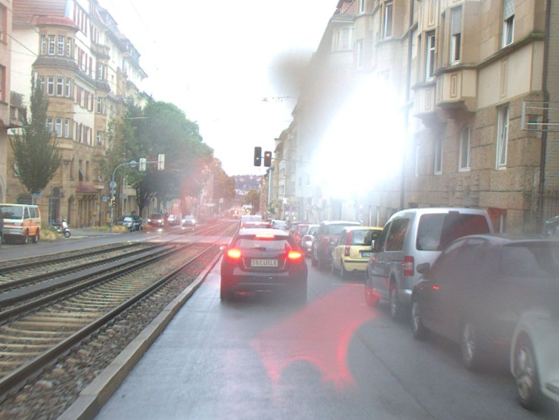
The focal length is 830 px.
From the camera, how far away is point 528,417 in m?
8.46

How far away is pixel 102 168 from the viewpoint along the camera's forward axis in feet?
247

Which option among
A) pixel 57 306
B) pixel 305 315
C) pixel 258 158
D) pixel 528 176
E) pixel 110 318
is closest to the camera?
pixel 110 318

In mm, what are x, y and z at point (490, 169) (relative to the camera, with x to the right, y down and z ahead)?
(6245, -1134, 24550)

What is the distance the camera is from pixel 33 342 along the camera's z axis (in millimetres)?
10976

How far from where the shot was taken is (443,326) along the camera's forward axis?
10.4 meters

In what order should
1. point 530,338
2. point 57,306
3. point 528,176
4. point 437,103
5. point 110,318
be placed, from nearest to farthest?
point 530,338 → point 110,318 → point 57,306 → point 528,176 → point 437,103

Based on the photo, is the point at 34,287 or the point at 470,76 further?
the point at 470,76

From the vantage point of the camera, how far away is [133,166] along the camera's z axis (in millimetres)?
75818

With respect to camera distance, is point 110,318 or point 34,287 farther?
point 34,287

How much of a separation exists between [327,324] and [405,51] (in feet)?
94.2

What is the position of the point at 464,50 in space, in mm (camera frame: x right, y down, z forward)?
(5820, -4779, 26226)

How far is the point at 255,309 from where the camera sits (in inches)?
618

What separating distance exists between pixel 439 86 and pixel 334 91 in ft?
143

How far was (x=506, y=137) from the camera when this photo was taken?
24.2 m

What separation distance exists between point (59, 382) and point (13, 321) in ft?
15.0

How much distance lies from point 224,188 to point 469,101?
42.0 feet

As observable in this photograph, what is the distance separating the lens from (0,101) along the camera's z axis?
48782 mm

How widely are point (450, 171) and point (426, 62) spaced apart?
419 cm

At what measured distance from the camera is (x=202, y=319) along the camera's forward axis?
13.3 meters

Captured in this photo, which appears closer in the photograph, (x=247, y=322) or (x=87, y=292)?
(x=247, y=322)

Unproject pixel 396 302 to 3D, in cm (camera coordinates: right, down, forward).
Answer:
(197, 150, 1400)

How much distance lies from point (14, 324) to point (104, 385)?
525 centimetres
